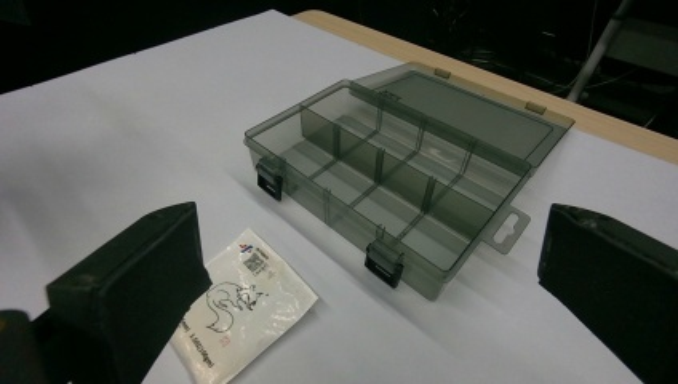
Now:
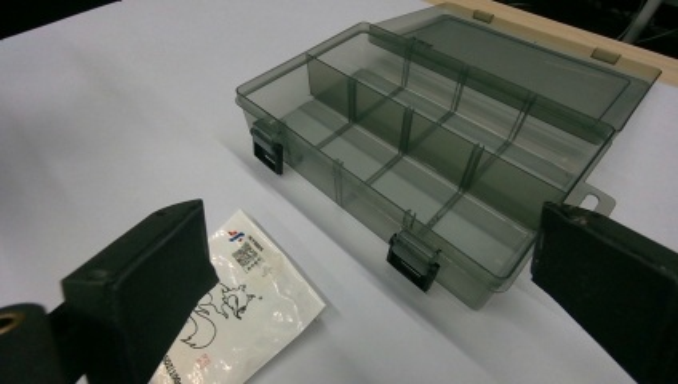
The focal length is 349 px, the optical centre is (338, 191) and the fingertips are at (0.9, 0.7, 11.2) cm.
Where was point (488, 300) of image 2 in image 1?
[441, 293]
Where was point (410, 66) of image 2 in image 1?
[383, 113]
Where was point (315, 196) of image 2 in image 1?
[308, 217]
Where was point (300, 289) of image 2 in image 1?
[298, 287]
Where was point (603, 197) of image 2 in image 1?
[522, 215]
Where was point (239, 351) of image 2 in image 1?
[251, 333]
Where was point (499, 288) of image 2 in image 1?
[445, 279]
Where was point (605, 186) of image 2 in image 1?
[525, 207]
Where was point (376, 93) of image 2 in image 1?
[355, 137]
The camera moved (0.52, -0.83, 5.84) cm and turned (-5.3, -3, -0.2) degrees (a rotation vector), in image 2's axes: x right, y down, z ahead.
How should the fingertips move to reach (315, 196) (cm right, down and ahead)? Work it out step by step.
Same point in image 1: (308, 217)
Lens distortion: small
With the camera's turn undone = (308, 217) rotated by (5.3, 3, 0.2) degrees = (326, 185)
Shift in x = 326 − 315 = 11 px
Pixels from centre = 326 − 338 = -12 px
Depth = (focal length × move right − pixels from centre × move ahead) ÷ shift = (349 × 0.52 − (-12) × 5.84) ÷ 11 = (181.48 − (-70.08)) ÷ 11 = 251.56 ÷ 11 = 22.9 cm
Right of the camera = (x − centre x) × depth ÷ focal length = (315 − 338) × 22.9 ÷ 349 = -1.5 cm
Down from the camera = (y − centre y) × depth ÷ focal length = (196 − 191) × 22.9 ÷ 349 = 0.3 cm
From the fingertips = (right, down, depth) − fingertips = (-1.5, 0.3, 22.9) − (0.9, 0.7, 11.2) = (-2.4, -0.4, 11.7) cm
If I closed now, would that point be between the fingertips? no
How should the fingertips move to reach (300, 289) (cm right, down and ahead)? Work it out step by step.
Same point in image 1: (298, 287)
Lens distortion: small
With the camera's turn undone = (298, 287) rotated by (5.3, 3, 0.2) degrees = (317, 253)
Shift in y = 253 − 289 = -36 px
Pixels from centre = 253 − 191 = 62 px
Depth = (focal length × move down − pixels from centre × move ahead) ÷ shift = (349 × (-0.83) − 62 × 5.84) ÷ (-36) = (-289.67 − 362.08) ÷ (-36) = -651.75 ÷ (-36) = 18.1 cm
Right of the camera = (x − centre x) × depth ÷ focal length = (300 − 338) × 18.1 ÷ 349 = -2.0 cm
Down from the camera = (y − centre y) × depth ÷ focal length = (289 − 191) × 18.1 ÷ 349 = 5.1 cm
From the fingertips = (right, down, depth) − fingertips = (-2.0, 5.1, 18.1) − (0.9, 0.7, 11.2) = (-2.9, 4.4, 6.9) cm
If I closed now, would that point be between the fingertips? no
